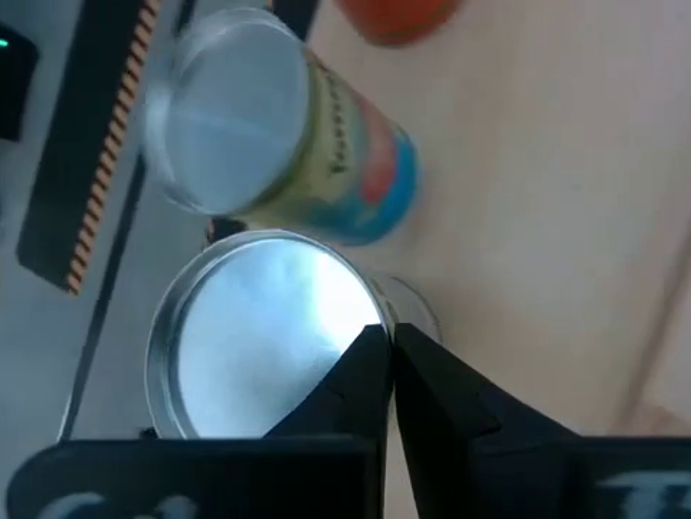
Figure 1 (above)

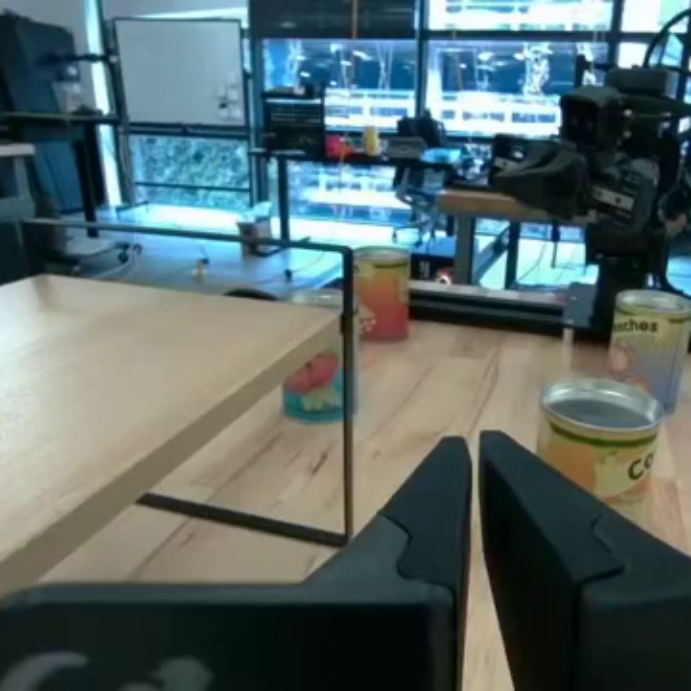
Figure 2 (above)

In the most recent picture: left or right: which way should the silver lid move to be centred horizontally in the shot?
left

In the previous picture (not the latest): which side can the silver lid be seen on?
left

